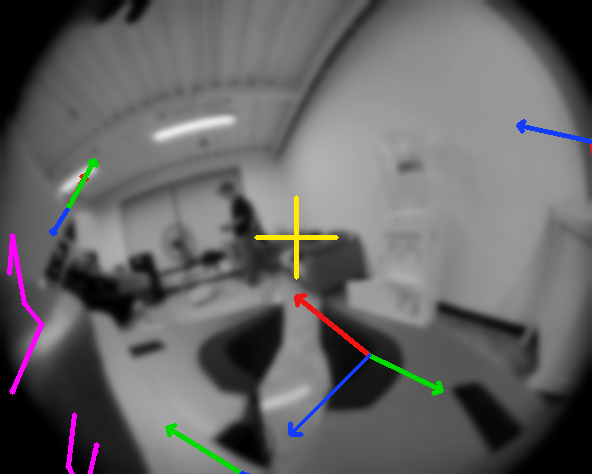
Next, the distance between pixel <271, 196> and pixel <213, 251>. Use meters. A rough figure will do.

2.0 m

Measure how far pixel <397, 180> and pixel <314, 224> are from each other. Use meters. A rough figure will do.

1.9 m

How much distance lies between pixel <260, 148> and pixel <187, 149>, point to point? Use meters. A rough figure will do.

1.8 m

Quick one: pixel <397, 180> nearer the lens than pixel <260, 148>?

yes

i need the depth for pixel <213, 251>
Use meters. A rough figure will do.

3.1 m

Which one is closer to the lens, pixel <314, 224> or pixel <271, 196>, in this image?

pixel <314, 224>

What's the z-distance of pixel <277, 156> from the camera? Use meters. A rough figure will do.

3.4 m

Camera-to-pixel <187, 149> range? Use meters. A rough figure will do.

2.2 m

